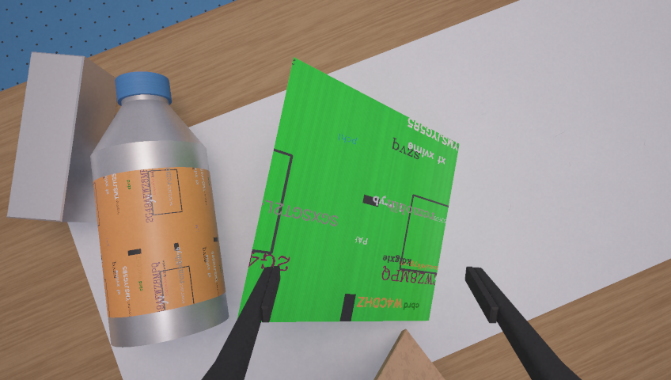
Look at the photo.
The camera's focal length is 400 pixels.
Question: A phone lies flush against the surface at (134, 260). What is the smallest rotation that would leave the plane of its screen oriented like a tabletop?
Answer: 4°

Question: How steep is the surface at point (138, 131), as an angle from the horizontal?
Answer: 34°

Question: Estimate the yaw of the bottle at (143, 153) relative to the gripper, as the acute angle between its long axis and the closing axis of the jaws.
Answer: 81°

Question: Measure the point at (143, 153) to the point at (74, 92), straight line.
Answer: 6.8 cm

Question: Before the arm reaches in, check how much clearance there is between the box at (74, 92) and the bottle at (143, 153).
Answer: 1.1 cm

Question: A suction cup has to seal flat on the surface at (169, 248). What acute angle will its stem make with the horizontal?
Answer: 64°

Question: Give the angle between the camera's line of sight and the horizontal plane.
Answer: 85°

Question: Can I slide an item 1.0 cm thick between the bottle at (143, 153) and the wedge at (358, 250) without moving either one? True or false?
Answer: true

